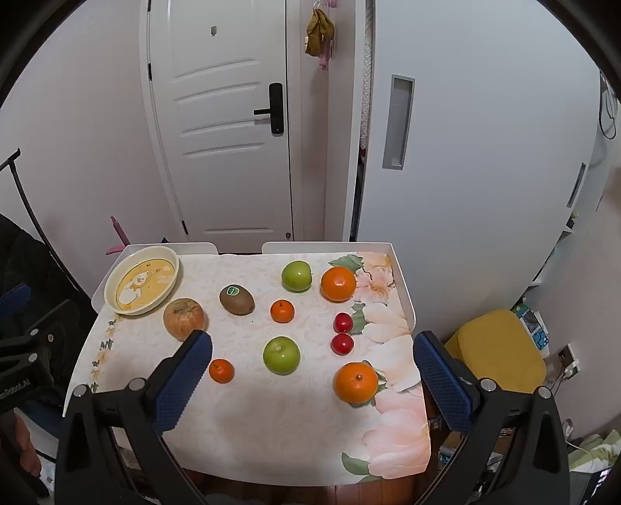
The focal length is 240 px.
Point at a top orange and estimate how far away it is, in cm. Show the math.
Position in the image: (337, 281)
Edge pixels: (320, 284), (356, 284)
Apparent span = 356 − 320 = 36 px
Real span ≈ 6.0 cm
Distance = focal length × real span ÷ apparent span = 240 × 6.0 ÷ 36 = 40.0 cm
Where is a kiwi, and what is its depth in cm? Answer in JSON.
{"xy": [236, 298], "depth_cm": 37.7}
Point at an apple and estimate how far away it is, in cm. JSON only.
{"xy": [281, 353], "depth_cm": 29.6}
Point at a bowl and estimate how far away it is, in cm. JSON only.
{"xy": [143, 279], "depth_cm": 44.1}
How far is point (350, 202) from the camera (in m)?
0.502
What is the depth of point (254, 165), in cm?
119.4
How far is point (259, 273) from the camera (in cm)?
46.7
